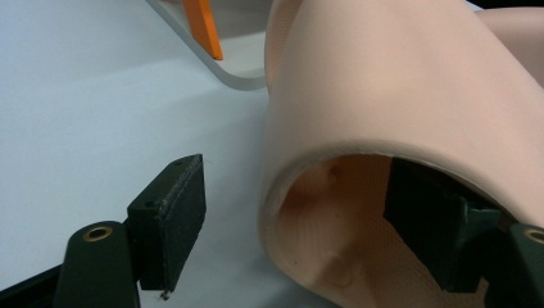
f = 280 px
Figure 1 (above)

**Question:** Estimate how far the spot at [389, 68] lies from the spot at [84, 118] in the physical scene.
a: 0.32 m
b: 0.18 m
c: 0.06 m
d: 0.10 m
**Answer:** b

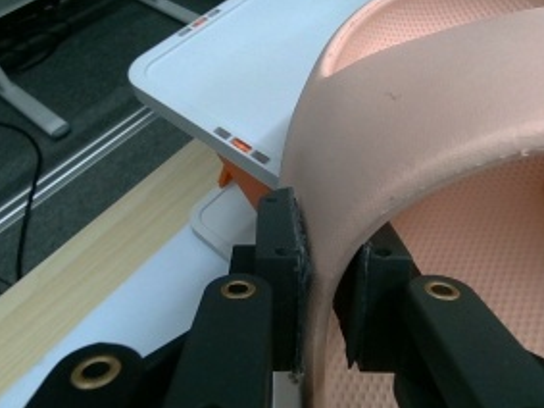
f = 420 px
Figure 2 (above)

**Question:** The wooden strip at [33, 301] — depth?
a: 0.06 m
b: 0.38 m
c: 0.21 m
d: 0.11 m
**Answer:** b

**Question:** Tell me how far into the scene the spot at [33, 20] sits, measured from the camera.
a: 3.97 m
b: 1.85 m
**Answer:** b

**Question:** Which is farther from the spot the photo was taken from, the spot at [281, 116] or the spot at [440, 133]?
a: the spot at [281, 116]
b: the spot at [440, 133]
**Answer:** a

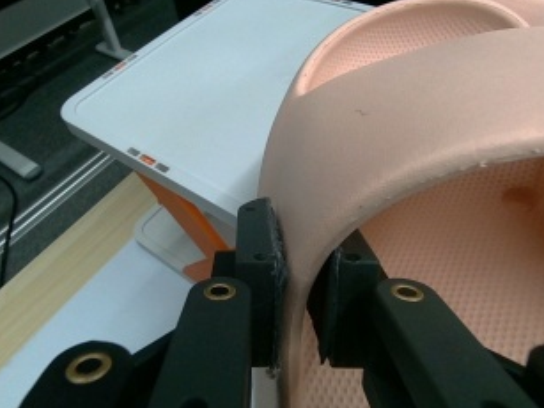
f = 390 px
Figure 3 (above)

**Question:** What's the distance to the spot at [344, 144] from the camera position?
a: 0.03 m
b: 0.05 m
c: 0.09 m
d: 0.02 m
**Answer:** c

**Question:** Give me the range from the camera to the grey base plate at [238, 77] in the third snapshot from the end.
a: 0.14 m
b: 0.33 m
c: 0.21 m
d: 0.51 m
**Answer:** c

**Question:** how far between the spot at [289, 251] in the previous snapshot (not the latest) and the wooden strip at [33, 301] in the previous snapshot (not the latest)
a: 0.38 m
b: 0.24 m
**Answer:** a

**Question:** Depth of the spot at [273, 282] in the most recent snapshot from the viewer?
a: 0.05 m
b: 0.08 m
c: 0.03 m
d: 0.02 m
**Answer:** b

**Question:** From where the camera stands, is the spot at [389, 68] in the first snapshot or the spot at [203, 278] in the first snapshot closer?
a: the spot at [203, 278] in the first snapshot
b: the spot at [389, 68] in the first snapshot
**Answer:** b

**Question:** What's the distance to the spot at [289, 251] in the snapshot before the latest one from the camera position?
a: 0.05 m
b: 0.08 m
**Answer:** b

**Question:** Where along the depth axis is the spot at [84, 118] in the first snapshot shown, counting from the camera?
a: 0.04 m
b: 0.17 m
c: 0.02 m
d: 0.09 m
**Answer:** b

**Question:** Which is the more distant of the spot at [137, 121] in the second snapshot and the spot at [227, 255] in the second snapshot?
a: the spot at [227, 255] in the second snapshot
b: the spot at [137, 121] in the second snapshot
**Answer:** b

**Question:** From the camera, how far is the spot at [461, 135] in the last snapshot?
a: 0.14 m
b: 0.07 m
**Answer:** b

